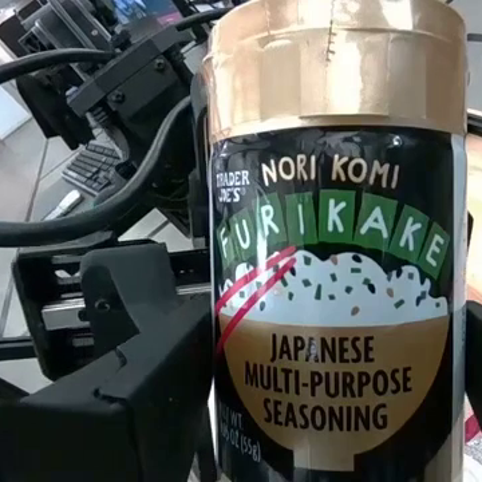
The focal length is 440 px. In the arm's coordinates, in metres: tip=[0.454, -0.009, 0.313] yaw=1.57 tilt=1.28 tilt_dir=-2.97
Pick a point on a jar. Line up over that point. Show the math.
Jar: at (331, 255)
Spot straight below the gripper: (340, 317)
Error right in the picture ≈ 0.013 m (as if seen from straight overhead; perspective puts the point's pixel left of the landing spot)
Error up in the picture ≈ -0.015 m (as if seen from straight overhead; perspective puts the point's pixel above the landing spot)
Picture right, in the arm's axes = (cos(yaw), sin(yaw)) = (cos(1.57), sin(1.57)) = (0.001, 1.000)
Picture up, in the arm's axes = (-sin(yaw), cos(yaw)) = (-1.000, 0.001)
Move = error right * picture right + error up * picture up = 0.013 * (0.001, 1.000) + (-0.015) * (-1.000, 0.001) = (0.015, 0.013) m
Target = tip + move = (0.454, -0.009) + (0.015, 0.013) = (0.469, 0.004) m
Distance to move = sqrt(0.015^2 + 0.013^2) = 0.01985 m
Lined up already (within 0.02 m)? 0.01985 < 0.02, so yes
